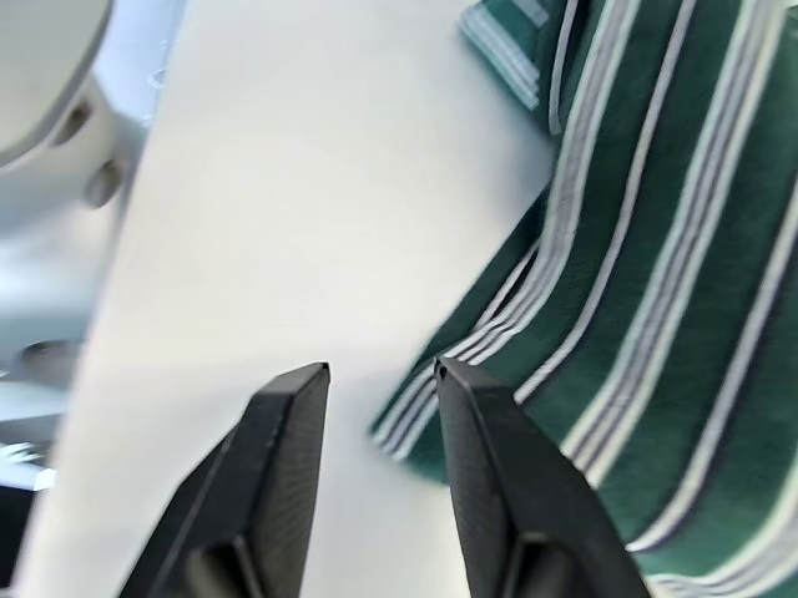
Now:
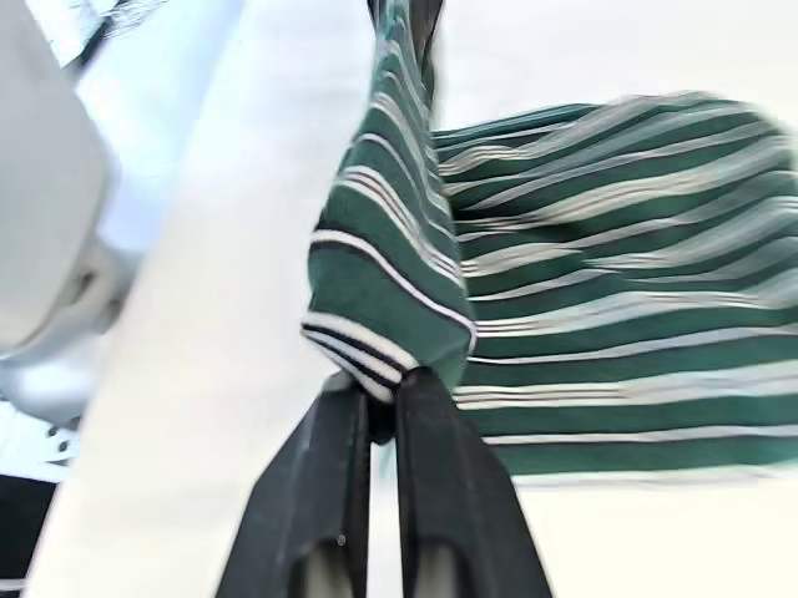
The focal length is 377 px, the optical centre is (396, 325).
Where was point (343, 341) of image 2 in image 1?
moved
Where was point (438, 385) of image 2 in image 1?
on the gripper
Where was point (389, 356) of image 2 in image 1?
moved
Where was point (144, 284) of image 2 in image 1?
[144, 150]
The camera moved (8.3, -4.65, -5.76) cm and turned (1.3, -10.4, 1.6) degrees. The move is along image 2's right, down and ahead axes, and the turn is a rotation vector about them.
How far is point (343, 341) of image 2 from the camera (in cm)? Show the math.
In image 1: it moved, so can't triangulate
Estimated depth: about 8.1 cm
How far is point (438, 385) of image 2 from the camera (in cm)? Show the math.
In image 1: it moves with the camera, so can't triangulate
Estimated depth: about 7.8 cm
